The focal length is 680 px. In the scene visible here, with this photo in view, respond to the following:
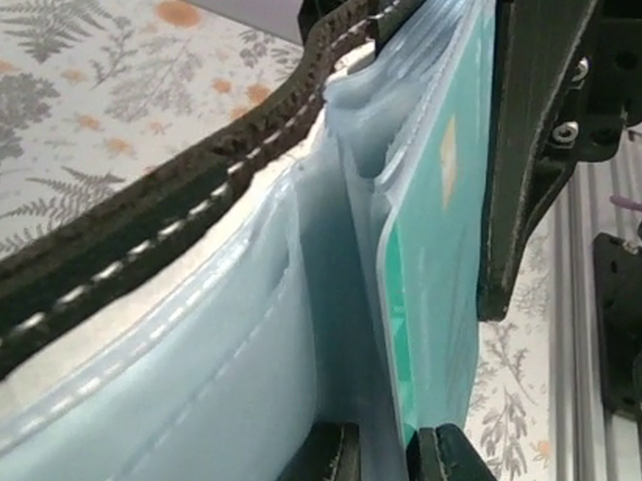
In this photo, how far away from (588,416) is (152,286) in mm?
527

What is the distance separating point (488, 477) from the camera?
0.073m

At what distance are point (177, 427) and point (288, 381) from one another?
20 mm

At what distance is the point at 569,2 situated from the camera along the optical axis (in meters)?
0.148

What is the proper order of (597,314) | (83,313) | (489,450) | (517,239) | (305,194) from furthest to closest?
(597,314)
(489,450)
(517,239)
(305,194)
(83,313)

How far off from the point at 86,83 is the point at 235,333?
0.598 m

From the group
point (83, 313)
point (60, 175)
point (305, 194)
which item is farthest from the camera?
point (60, 175)

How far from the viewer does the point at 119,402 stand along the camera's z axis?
63mm

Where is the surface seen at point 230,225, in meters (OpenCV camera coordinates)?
(-0.009, -0.002, 0.072)

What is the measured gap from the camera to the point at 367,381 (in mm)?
97

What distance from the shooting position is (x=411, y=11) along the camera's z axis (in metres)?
0.104

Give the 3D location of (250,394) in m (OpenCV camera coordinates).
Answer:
(-0.008, 0.018, 0.080)

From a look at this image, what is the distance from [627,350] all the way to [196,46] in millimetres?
504

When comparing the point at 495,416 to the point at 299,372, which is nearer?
the point at 299,372

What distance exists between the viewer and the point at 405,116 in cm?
9.6

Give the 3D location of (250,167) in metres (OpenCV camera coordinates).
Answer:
(-0.008, -0.008, 0.075)

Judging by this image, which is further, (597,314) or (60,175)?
(597,314)

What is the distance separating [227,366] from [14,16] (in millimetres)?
680

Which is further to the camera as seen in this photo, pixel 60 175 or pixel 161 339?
pixel 60 175

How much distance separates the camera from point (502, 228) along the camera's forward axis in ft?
0.450

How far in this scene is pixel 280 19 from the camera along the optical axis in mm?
809

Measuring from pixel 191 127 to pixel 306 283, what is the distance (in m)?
0.551

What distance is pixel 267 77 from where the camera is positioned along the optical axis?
2.269ft
